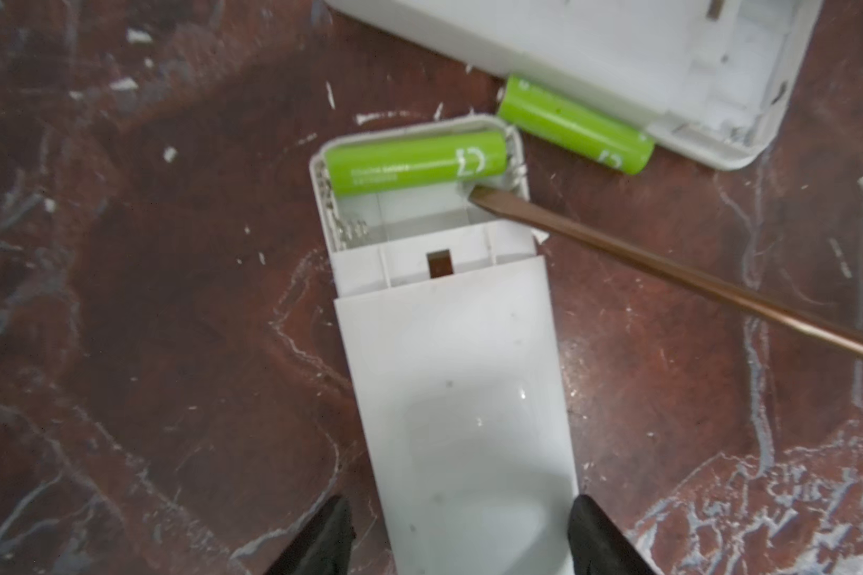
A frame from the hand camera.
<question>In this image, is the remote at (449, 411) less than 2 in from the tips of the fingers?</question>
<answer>Yep.</answer>
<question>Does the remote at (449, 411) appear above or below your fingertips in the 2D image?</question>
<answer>Above.</answer>
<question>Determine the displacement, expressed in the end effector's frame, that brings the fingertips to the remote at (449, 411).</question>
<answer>0.1 in to the left; 1.1 in up; 0.3 in forward.</answer>
